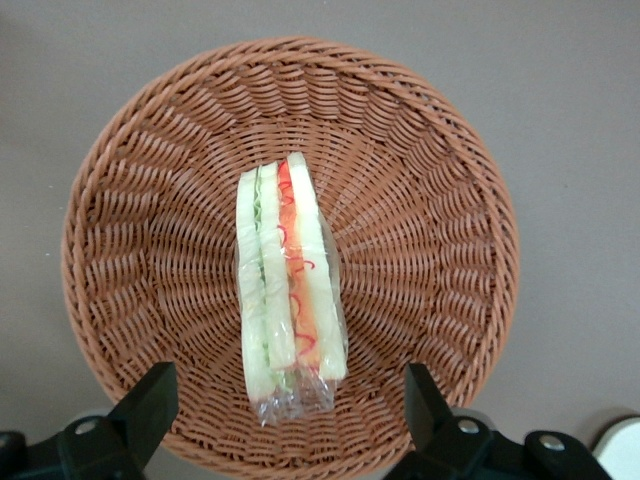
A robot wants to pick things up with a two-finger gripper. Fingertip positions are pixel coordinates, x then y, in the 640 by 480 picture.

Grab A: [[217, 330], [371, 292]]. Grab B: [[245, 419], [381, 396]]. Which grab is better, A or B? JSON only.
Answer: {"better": "A", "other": "off_balance"}

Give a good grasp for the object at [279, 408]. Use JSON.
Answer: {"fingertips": [[224, 336], [359, 281]]}

